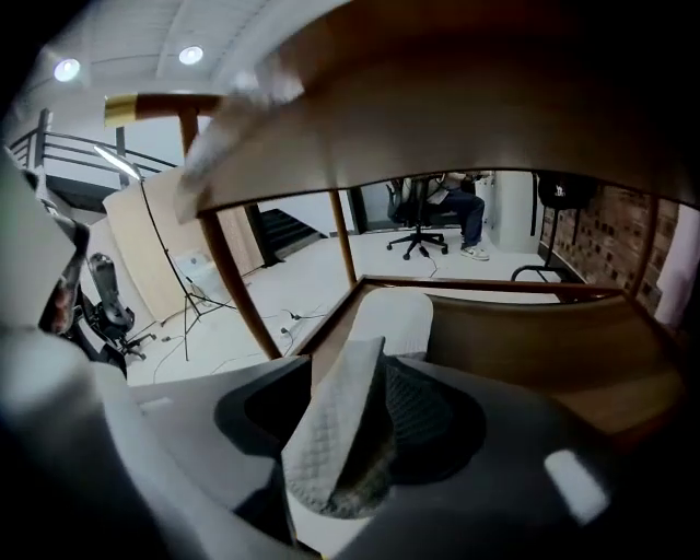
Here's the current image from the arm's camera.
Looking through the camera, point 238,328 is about 4 feet away.
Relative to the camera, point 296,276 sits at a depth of 6 feet.
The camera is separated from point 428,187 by 4 feet.
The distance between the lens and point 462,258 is 4 feet.
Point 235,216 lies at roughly 7 feet from the camera.
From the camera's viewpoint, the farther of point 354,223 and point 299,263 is point 354,223.
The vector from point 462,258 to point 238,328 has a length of 6 feet.
